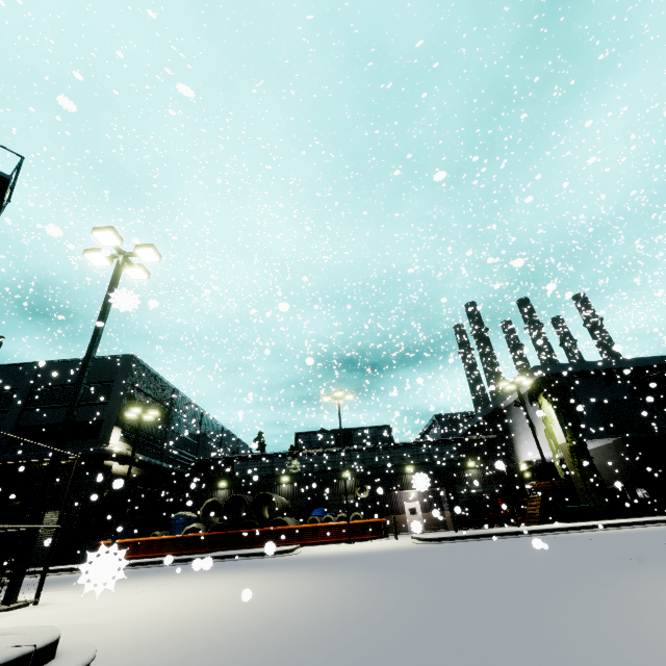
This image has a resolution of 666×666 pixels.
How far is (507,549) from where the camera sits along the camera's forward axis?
1175 centimetres

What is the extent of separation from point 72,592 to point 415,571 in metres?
9.71

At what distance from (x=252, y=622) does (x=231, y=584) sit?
16.4 feet

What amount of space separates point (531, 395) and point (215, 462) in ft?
98.1

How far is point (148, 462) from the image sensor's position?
90.2ft

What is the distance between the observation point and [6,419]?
26.2 m

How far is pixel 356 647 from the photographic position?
3.49 meters

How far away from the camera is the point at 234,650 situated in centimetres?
368

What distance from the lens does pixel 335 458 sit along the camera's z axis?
108ft

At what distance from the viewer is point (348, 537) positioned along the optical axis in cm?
2219

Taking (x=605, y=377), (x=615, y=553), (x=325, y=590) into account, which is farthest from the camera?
(x=605, y=377)

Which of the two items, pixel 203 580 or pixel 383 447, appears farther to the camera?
pixel 383 447

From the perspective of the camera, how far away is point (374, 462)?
32719 mm

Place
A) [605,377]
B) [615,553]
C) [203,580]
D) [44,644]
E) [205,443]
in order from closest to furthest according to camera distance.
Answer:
[44,644]
[615,553]
[203,580]
[605,377]
[205,443]

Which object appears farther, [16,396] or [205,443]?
[205,443]

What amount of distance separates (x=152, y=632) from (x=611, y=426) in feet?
99.0

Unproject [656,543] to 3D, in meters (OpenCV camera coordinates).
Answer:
(9.83, 6.41, 10.13)

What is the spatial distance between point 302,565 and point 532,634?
10681mm

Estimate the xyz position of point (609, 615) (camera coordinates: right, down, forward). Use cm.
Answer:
(320, 327, 386)

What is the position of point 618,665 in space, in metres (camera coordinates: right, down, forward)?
(2.26, 2.63, 2.63)

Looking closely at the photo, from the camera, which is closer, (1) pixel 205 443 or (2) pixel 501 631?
(2) pixel 501 631

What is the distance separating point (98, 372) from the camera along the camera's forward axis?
92.6 feet

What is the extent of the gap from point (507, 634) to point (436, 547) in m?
13.4
